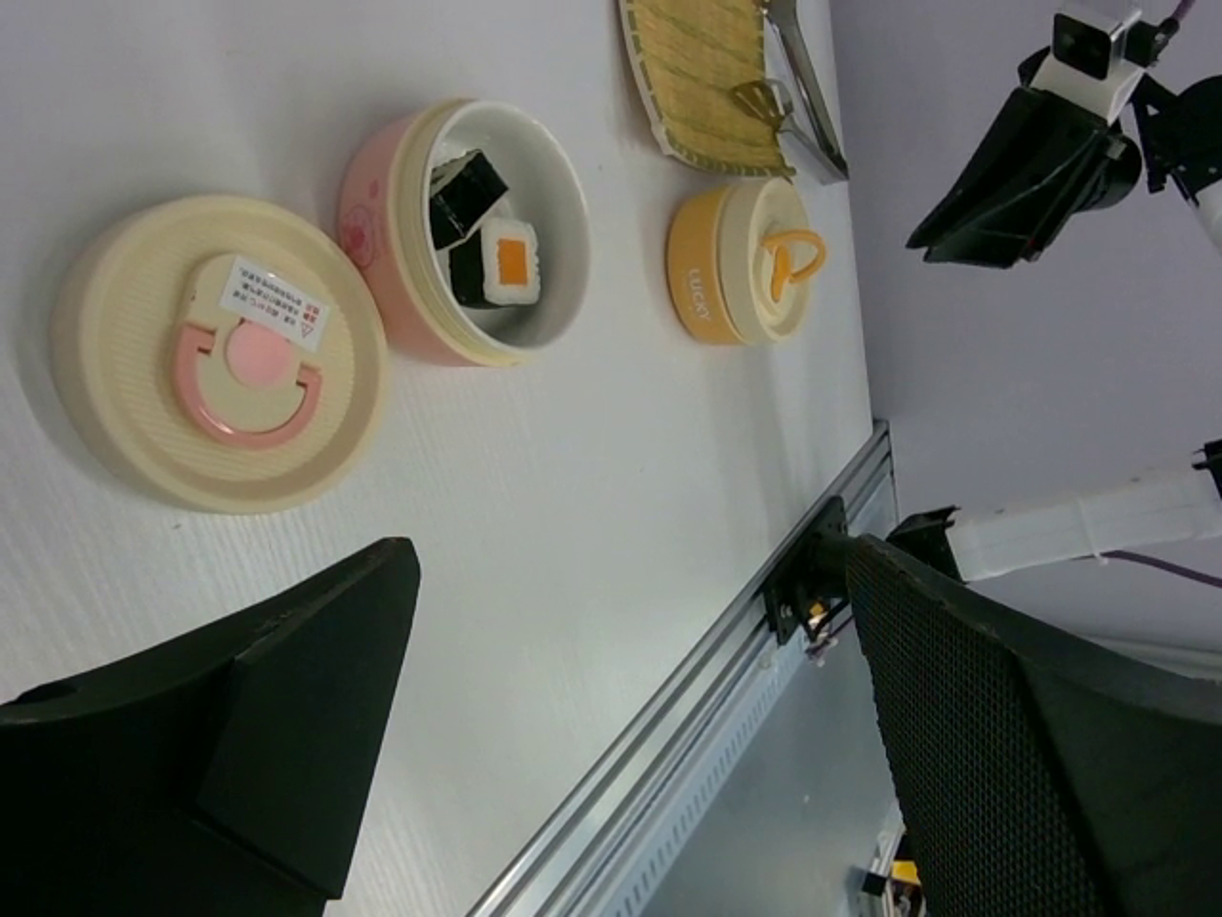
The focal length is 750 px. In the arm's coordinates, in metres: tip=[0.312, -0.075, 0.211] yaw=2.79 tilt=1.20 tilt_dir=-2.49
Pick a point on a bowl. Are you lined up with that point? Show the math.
Bowl: at (384, 201)
Where the gripper would land if lowered vertically: (185, 527)
Gap right in the picture: about 0.053 m
Gap up in the picture: about 0.125 m
Picture right, in the arm's axes = (cos(yaw), sin(yaw)) = (cos(2.79), sin(2.79)) = (-0.939, 0.344)
Picture up, in the arm's axes = (-sin(yaw), cos(yaw)) = (-0.344, -0.939)
Move = gap right * picture right + gap up * picture up = 0.053 * (-0.939, 0.344) + 0.125 * (-0.344, -0.939) = (-0.093, -0.099) m
Target = tip + move = (0.312, -0.075) + (-0.093, -0.099) = (0.219, -0.174) m
Length of the move = sqrt((-0.093)^2 + (-0.099)^2) = 0.136 m
Lined up (within 0.02 m)? 0.136 >= 0.02, so no
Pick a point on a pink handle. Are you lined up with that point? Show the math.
Pink handle: at (197, 342)
Where the gripper would land if lowered vertically: (185, 527)
Gap right in the picture: about -0.005 m
Gap up in the picture: about 0.064 m
Picture right, in the arm's axes = (cos(yaw), sin(yaw)) = (cos(2.79), sin(2.79)) = (-0.939, 0.344)
Picture up, in the arm's axes = (-sin(yaw), cos(yaw)) = (-0.344, -0.939)
Move = gap right * picture right + gap up * picture up = -0.005 * (-0.939, 0.344) + 0.064 * (-0.344, -0.939) = (-0.017, -0.062) m
Target = tip + move = (0.312, -0.075) + (-0.017, -0.062) = (0.295, -0.137) m
Length of the move = sqrt((-0.017)^2 + (-0.062)^2) = 0.064 m
Lined up (within 0.02 m)? 0.064 >= 0.02, so no
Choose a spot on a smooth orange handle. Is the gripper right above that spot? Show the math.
Smooth orange handle: at (778, 243)
Where the gripper would land if lowered vertically: (185, 527)
Gap right in the picture: about 0.362 m
Gap up in the picture: about 0.184 m
Picture right, in the arm's axes = (cos(yaw), sin(yaw)) = (cos(2.79), sin(2.79)) = (-0.939, 0.344)
Picture up, in the arm's axes = (-sin(yaw), cos(yaw)) = (-0.344, -0.939)
Move = gap right * picture right + gap up * picture up = 0.362 * (-0.939, 0.344) + 0.184 * (-0.344, -0.939) = (-0.403, -0.048) m
Target = tip + move = (0.312, -0.075) + (-0.403, -0.048) = (-0.091, -0.123) m
Length of the move = sqrt((-0.403)^2 + (-0.048)^2) = 0.406 m
Lined up (within 0.02 m)? 0.406 >= 0.02, so no
